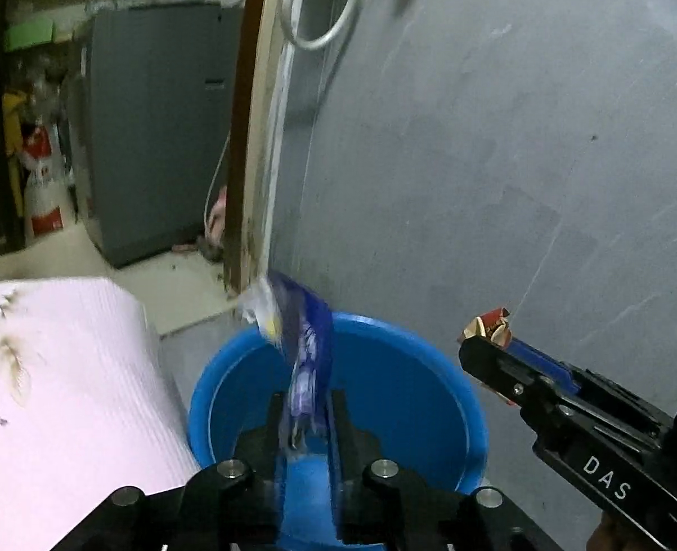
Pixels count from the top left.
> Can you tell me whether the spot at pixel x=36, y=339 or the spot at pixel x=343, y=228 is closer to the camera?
The spot at pixel x=36, y=339
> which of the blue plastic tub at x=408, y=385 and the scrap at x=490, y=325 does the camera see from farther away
The blue plastic tub
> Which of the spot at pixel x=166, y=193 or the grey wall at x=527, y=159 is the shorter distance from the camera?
The grey wall at x=527, y=159
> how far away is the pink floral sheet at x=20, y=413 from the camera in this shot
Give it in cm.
13.1 centimetres
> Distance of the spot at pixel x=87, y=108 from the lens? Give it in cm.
69.1 centimetres
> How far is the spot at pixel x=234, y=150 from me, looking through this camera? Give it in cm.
82.6 centimetres
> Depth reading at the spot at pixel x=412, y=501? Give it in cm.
6.6 centimetres
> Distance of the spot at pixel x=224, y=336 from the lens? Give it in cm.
89.2 centimetres
